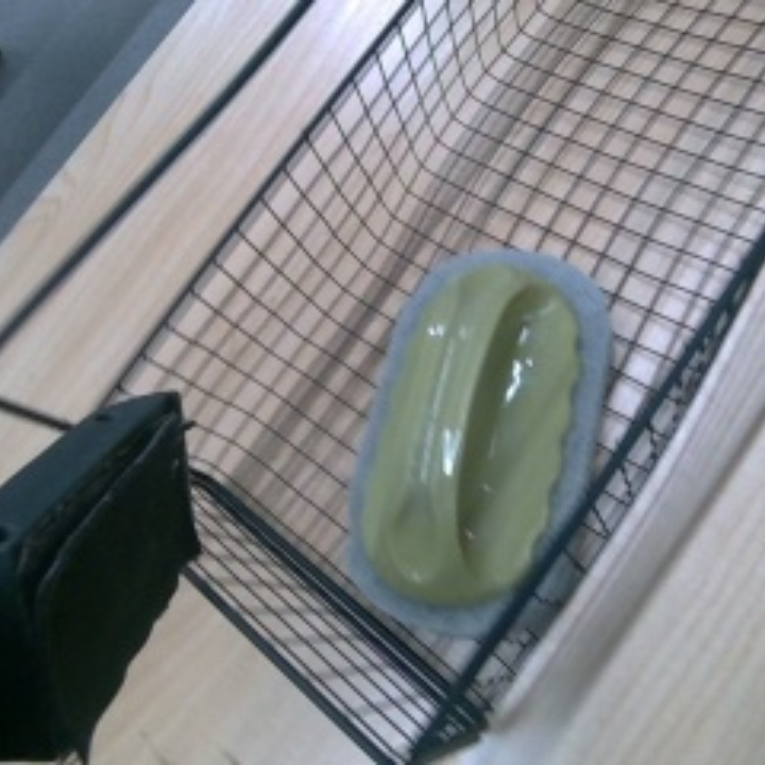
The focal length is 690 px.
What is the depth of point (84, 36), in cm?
149.3
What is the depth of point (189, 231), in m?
0.344
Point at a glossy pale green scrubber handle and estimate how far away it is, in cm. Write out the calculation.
Pixel: (463, 470)
Edges: (430, 599), (517, 269)
Size in the image = sqrt((517 - 430)^2 + (599 - 269)^2) = 341 px
Actual size: about 10.9 cm
Distance from the camera = focal length * actual size / size in the image = 690 * 10.9 / 341 = 22.1 cm
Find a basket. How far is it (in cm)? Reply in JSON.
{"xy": [600, 135], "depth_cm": 28.2}
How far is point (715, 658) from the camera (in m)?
0.208
